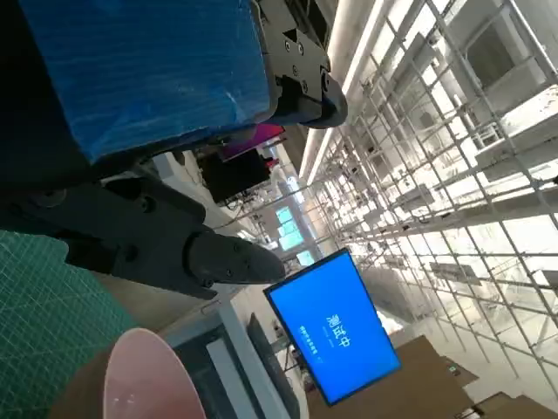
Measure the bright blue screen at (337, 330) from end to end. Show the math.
Physical size ≈ 51.4 cm
Edges: (304, 268), (367, 386)
Size in the image = sqrt((367 - 304)^2 + (386 - 268)^2) = 134 px
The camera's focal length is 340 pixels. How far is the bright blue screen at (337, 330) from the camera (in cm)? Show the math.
Depth = focal length * physical size / size in the image = 340 * 51.4 / 134 = 130.4 cm
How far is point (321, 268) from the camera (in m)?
1.247
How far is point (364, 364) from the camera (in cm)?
127.7
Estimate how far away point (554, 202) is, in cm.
258.6
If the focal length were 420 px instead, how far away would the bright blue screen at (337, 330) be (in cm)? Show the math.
Depth = focal length * physical size / size in the image = 420 * 51.4 / 134 = 161.1 cm
